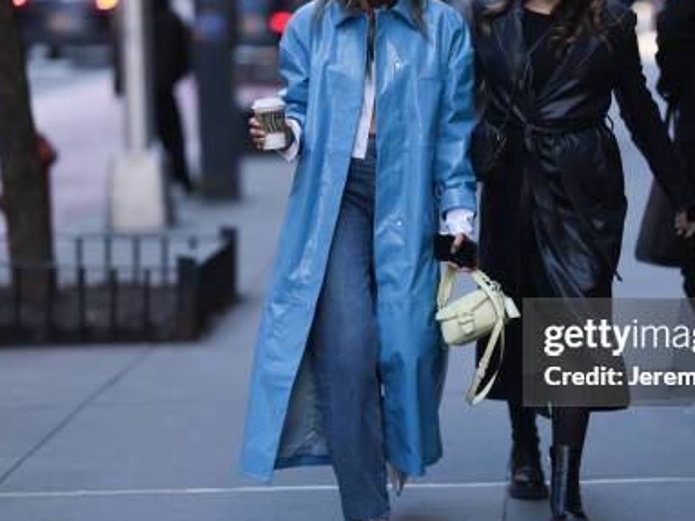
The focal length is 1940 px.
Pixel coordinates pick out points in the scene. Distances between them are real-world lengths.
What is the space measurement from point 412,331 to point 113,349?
3.71m

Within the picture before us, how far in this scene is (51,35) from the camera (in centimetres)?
3983

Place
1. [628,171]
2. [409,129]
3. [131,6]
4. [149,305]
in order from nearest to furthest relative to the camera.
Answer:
[409,129] → [149,305] → [131,6] → [628,171]

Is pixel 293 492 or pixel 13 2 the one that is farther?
pixel 13 2

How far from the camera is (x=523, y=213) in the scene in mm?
5468

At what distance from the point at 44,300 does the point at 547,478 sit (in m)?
3.59

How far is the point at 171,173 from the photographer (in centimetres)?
1462

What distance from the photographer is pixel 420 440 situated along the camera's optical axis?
211 inches

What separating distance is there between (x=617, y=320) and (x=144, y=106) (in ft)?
18.1

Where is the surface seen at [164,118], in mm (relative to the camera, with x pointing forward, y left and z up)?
(14864, 1395, 1079)

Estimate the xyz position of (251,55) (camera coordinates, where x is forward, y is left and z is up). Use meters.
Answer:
(24.88, 1.23, 2.62)

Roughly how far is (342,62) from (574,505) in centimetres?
137

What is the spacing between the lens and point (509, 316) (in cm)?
531

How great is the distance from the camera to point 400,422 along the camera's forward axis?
5361 mm

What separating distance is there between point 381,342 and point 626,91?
101 cm

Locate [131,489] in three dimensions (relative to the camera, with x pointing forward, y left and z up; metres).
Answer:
(6.20, 0.68, -0.72)

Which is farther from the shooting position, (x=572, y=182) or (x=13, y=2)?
(x=13, y=2)

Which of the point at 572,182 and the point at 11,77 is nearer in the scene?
the point at 572,182

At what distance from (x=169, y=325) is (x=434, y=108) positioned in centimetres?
381

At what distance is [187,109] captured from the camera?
2532cm

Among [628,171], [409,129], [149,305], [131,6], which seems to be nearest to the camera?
[409,129]

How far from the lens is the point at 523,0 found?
549cm

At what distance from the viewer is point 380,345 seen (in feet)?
17.5
